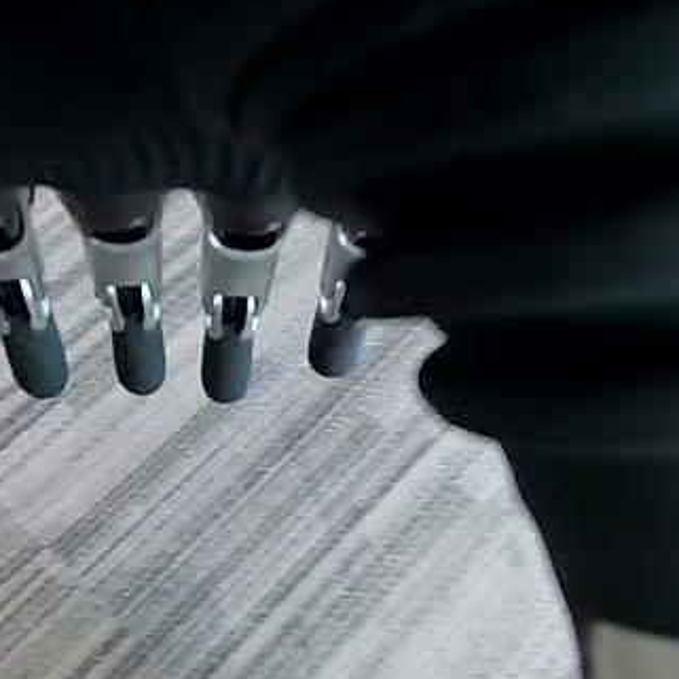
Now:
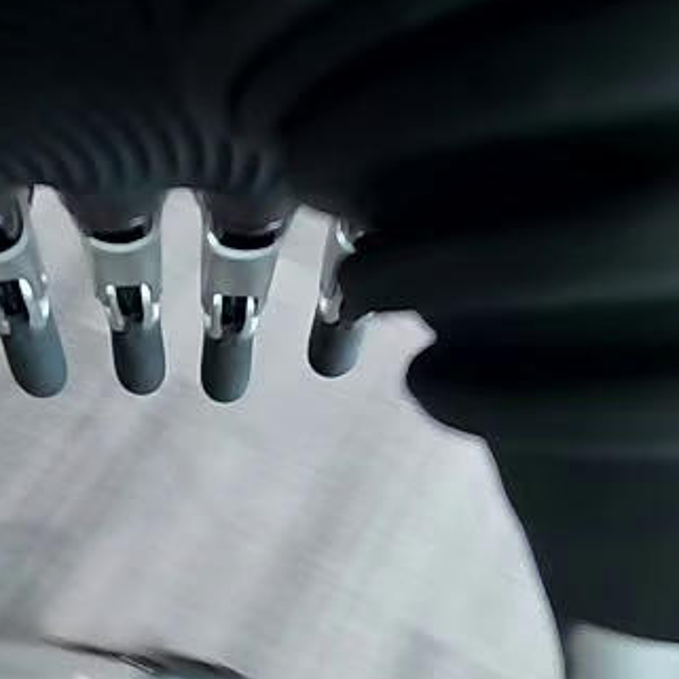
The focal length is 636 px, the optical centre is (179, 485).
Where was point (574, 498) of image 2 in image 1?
on the gripper
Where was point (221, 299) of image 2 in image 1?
on the gripper
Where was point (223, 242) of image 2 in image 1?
on the gripper
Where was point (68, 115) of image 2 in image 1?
on the gripper
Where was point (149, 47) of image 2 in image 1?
on the gripper
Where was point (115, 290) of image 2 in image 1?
on the gripper
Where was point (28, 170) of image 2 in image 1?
on the gripper
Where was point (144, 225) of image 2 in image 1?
on the gripper
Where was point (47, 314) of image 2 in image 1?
on the gripper
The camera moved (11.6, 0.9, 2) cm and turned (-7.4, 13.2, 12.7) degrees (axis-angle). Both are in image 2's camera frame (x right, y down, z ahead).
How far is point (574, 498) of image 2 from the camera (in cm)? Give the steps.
In image 1: it moves with the camera, so can't triangulate
Depth by eye ~ 8.4 cm
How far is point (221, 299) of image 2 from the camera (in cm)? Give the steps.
In image 1: it moves with the camera, so can't triangulate
Depth by eye ~ 16.0 cm
